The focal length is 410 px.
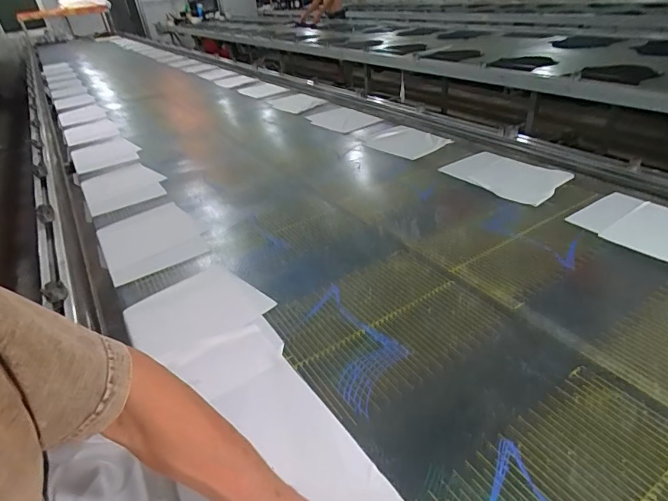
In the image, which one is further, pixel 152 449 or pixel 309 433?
pixel 309 433

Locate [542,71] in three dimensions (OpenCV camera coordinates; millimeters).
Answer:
(1007, -865, 1996)

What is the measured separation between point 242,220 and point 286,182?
0.227 metres

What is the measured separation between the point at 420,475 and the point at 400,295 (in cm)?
32.6

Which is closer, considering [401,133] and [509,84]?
[401,133]

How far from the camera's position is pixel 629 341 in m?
0.622

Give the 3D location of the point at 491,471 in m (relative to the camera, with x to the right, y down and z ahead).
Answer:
(0.184, 0.259, 0.485)

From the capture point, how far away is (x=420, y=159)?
1251 mm

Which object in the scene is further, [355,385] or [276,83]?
[276,83]

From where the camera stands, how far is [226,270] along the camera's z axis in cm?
84.9

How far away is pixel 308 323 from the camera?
27.92 inches

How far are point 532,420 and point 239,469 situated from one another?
375 mm

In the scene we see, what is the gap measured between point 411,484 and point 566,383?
0.263 m

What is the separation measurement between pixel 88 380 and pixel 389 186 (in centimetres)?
92.8

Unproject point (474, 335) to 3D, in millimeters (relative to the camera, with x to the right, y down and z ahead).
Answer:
(223, 134, 656)

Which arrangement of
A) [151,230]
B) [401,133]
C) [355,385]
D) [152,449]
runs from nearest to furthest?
[152,449]
[355,385]
[151,230]
[401,133]

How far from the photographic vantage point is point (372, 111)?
1.598 m

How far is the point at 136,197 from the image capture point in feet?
3.817

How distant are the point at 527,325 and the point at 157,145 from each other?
144.7cm

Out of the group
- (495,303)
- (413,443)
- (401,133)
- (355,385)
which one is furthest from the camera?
(401,133)

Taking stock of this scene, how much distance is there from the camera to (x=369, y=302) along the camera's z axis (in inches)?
29.43

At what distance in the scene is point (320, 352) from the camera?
2.153ft

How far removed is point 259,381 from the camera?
624mm
